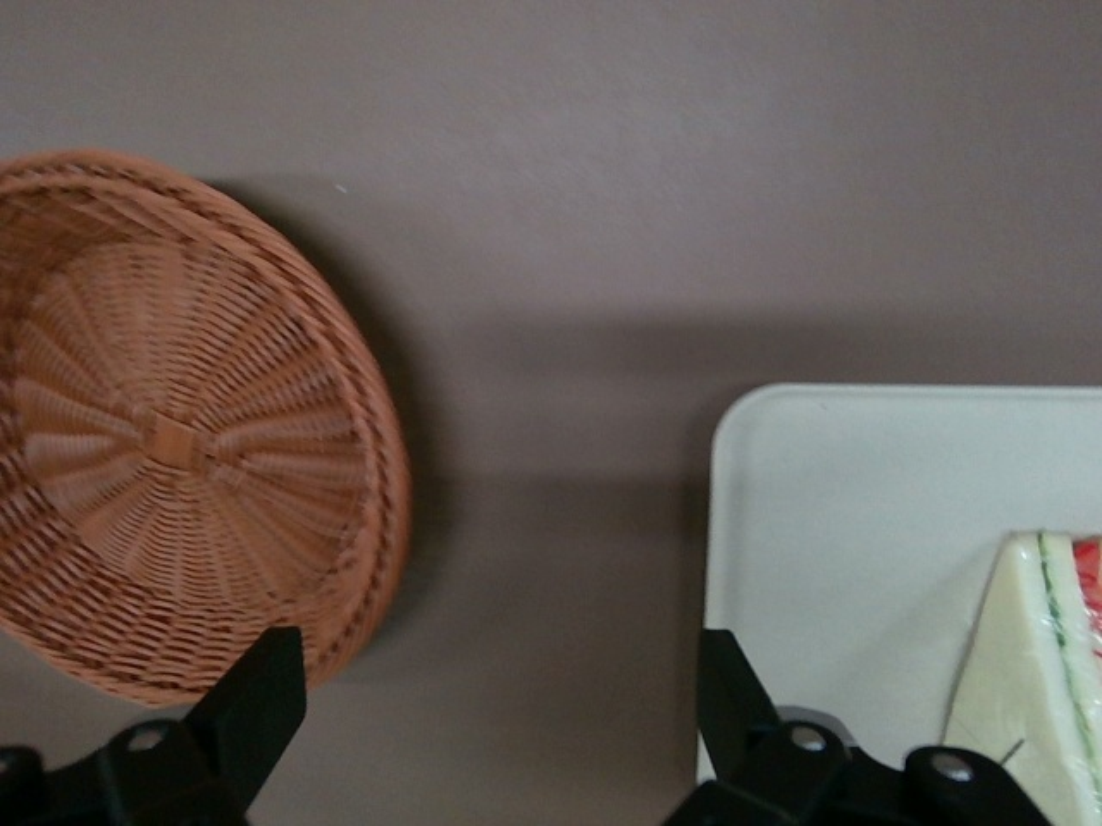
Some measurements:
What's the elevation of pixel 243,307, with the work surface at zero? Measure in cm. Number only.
1.6
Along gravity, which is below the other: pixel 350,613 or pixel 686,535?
pixel 686,535
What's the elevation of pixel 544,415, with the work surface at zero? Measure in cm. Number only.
0.0
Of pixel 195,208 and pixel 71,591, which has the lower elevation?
pixel 71,591
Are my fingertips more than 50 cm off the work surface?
No.
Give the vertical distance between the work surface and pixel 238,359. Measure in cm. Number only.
1.5
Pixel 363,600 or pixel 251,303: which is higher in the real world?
pixel 363,600
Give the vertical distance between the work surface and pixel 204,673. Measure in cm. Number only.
4.0
